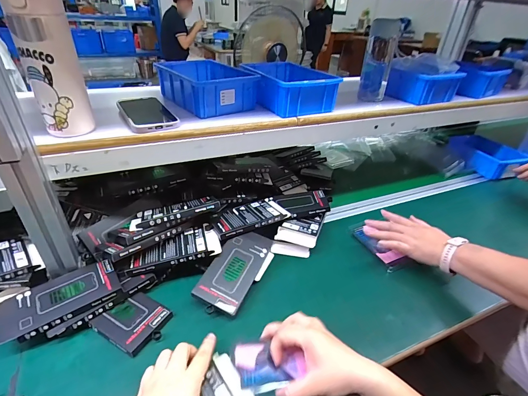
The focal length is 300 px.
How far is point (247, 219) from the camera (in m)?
0.590
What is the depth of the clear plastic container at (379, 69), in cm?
66.8
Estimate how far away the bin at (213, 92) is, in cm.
60.5
